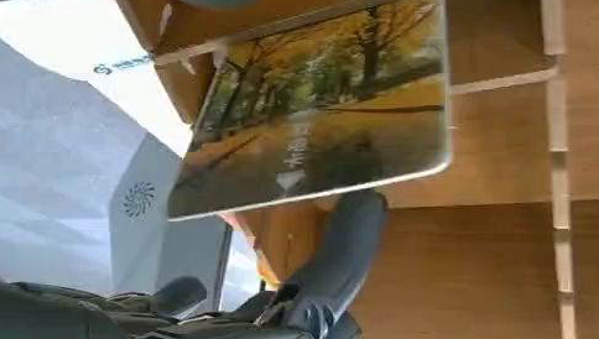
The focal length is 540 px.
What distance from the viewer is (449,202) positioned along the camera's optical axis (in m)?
0.218

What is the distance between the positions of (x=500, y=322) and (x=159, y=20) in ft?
0.496

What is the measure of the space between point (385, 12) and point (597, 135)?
0.100 metres

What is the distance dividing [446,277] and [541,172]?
5.0cm

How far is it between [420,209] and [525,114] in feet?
0.196

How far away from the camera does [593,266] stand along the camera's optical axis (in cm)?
19.0

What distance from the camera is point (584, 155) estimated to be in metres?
0.186

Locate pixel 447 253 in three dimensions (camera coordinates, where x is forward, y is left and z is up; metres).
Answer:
(0.211, -0.056, -0.032)

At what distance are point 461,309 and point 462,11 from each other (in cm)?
11.2

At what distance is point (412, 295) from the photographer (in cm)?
20.8

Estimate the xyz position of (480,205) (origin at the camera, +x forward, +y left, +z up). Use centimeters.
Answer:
(21.4, -6.9, -1.4)

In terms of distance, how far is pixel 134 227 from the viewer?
1.182 meters

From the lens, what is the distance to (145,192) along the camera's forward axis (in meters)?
1.213

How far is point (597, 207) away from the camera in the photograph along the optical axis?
19.8 centimetres

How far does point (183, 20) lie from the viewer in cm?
14.3

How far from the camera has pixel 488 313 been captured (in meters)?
0.195

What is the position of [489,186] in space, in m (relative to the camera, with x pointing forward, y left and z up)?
(0.207, -0.070, -0.007)
